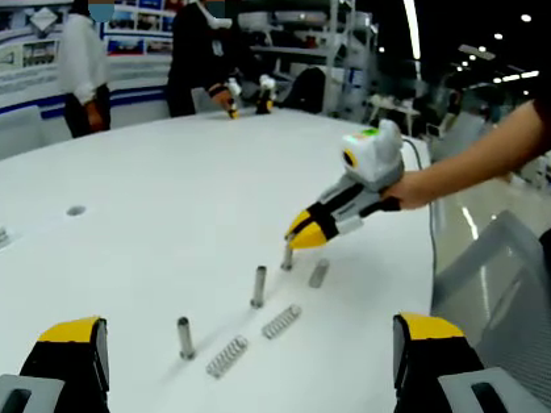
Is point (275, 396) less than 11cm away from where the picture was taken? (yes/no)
No

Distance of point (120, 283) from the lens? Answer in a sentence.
From the lens, point (120, 283) is about 31.2cm away.

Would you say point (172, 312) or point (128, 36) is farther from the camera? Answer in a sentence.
Comparing point (172, 312) with point (128, 36), the object at greater depth is point (128, 36).

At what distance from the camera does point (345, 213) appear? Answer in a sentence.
The distance between the lens and point (345, 213) is 34.6cm.

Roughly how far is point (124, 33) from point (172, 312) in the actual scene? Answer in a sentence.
The estimated distance from point (172, 312) to point (124, 33) is 240.5cm.

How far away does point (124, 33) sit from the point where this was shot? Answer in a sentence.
Looking through the camera, point (124, 33) is about 173.8cm away.

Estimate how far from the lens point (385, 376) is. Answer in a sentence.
The range from the camera to point (385, 376) is 24.3cm.

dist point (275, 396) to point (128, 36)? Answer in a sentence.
The real-world distance between point (275, 396) and point (128, 36) is approximately 255.2cm.

